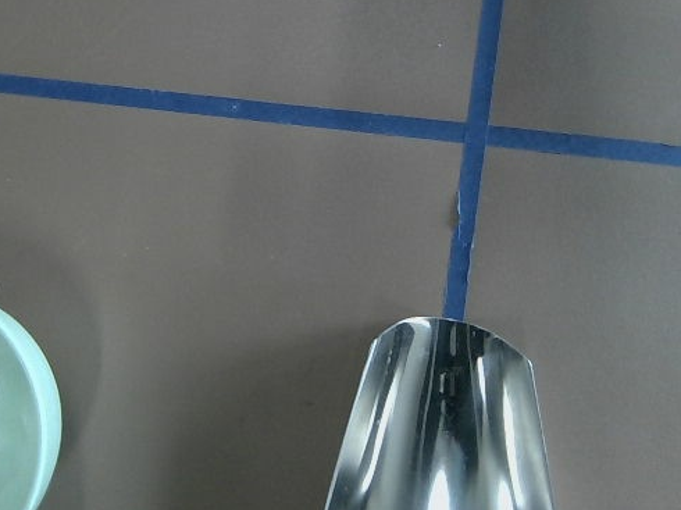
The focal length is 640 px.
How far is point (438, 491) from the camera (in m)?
0.276
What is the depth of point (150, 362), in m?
0.318
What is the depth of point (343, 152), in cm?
31.5
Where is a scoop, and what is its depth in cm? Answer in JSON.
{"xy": [441, 487], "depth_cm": 27.6}
